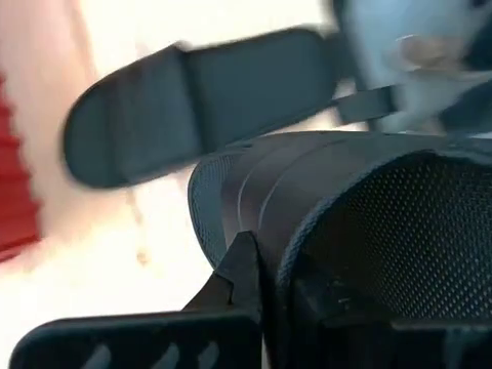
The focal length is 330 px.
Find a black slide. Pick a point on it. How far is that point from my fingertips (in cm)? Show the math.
Where the fingertips would meet: at (267, 245), depth: about 11.0 cm
Black slide: at (189, 101), depth: about 26.9 cm
Forward = object depth - fingertip depth = 26.9 - 11.0 = 15.9 cm
Right of the fingertips: about -4.8 cm
Down from the fingertips: about -8.9 cm
Distance = sqrt(forward^2 + right^2 + down^2) = sqrt(15.9^2 + (-4.8)^2 + (-8.9)^2) = 18.8 cm
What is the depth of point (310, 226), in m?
0.079
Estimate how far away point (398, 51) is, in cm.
29.7
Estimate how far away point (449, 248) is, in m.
0.126
